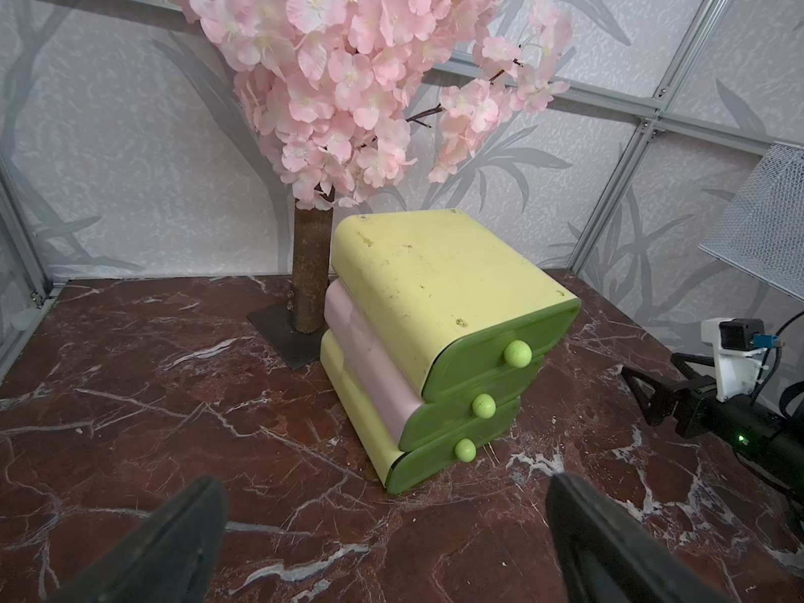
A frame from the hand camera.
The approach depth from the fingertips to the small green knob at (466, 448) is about 209mm.
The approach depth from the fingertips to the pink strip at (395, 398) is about 184mm.
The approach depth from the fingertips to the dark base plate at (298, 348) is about 373mm.
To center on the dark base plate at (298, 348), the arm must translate left.
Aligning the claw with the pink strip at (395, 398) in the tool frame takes 10mm right and 135mm down.
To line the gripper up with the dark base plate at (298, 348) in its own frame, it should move 134mm left and 211mm down.
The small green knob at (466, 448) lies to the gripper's right.
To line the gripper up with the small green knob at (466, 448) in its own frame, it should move 92mm right and 227mm down.
